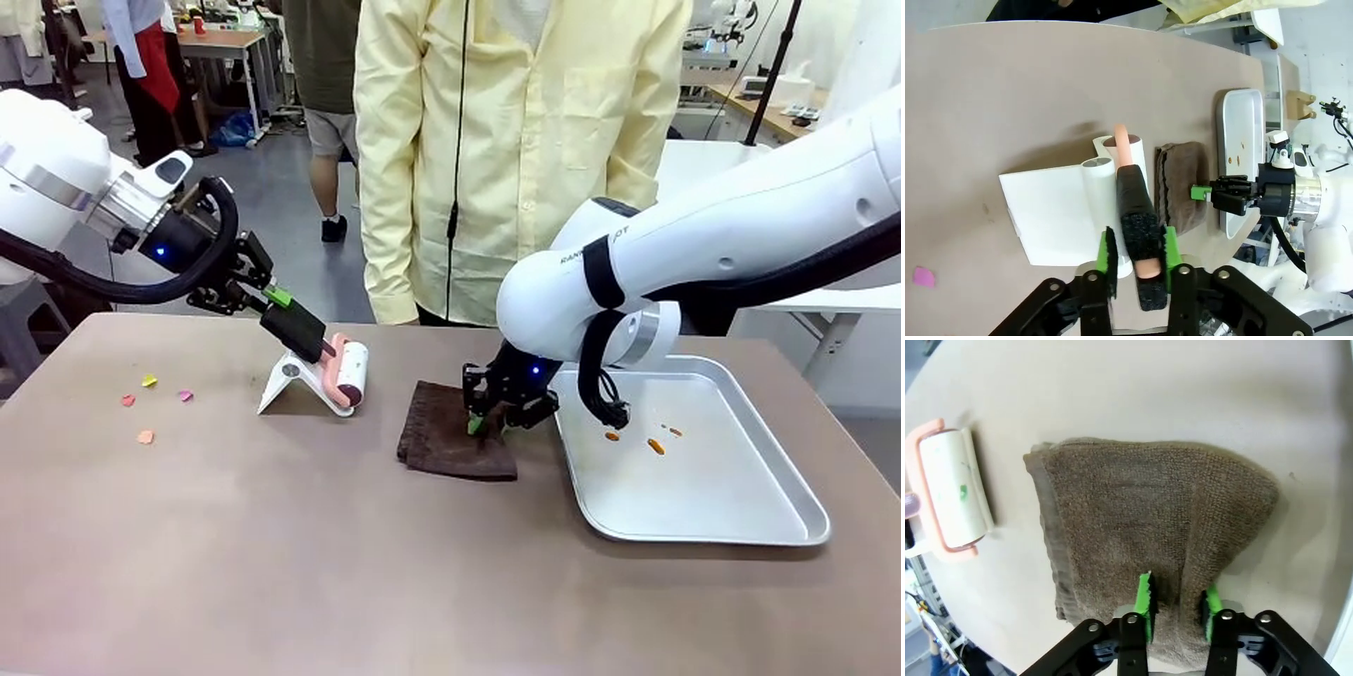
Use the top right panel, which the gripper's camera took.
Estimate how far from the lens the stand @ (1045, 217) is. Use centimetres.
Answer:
22.0 centimeters
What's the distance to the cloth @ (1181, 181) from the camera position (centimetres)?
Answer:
41.7 centimeters
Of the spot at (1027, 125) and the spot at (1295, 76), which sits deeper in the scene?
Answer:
the spot at (1295, 76)
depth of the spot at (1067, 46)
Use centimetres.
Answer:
23.9 centimeters
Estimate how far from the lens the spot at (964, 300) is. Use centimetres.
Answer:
19.2 centimeters
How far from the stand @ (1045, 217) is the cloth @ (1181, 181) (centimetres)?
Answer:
25.7 centimeters
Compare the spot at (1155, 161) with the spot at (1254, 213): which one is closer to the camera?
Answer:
the spot at (1155, 161)
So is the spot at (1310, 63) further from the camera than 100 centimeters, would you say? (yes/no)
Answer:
yes
